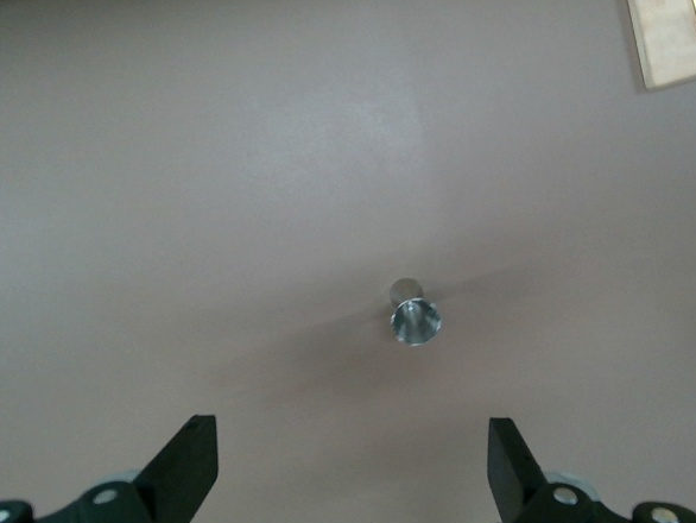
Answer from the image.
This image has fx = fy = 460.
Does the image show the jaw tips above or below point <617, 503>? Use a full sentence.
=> The jaw tips appear above point <617, 503> in the image.
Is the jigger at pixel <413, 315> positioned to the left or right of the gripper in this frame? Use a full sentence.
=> To center on the jigger at pixel <413, 315>, the arm must translate right.
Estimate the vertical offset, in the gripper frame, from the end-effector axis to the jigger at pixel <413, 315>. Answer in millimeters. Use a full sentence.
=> For the arm to point straight at the jigger at pixel <413, 315>, its up/down shift in the gripper's frame is 28 millimeters down.
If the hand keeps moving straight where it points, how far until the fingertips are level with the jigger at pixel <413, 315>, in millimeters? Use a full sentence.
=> The fingertips would come level with the jigger at pixel <413, 315> after a forward move of 296 millimeters.
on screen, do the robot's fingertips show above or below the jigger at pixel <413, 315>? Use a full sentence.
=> In the camera image, the robot's fingertips are below the jigger at pixel <413, 315>.
